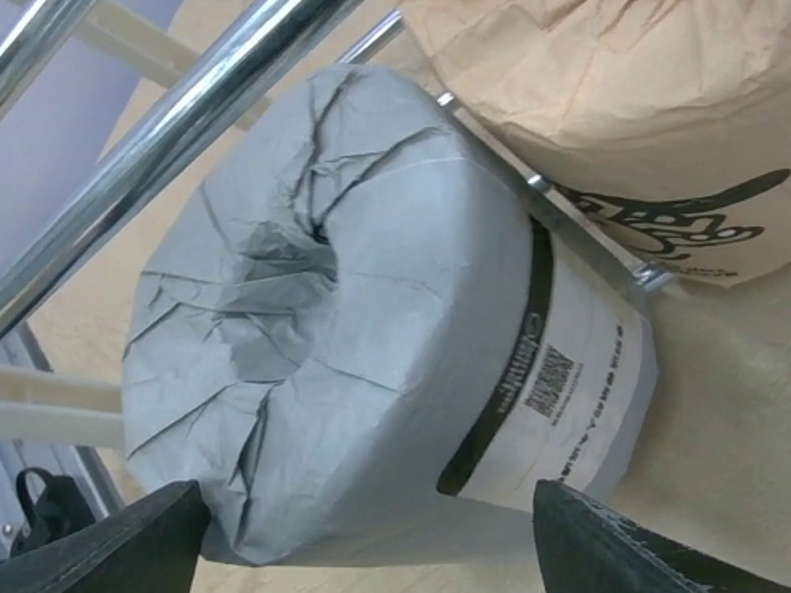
[request] how far left-right is the grey paper towel roll @ (368, 355) relative to the hand
Use centimeters. Answer in JSON. Use signs: + is right.
[reply] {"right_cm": 0.2}
[request] depth from camera for the grey paper towel roll @ (368, 355)
Use centimeters. Answer in JSON.
[reply] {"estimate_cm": 12.9}
[request] Tell me how far the end effector's fingertips are from the tan printed roll @ (724, 100). Use centimeters. Answer in JSON.
[reply] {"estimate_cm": 9.7}
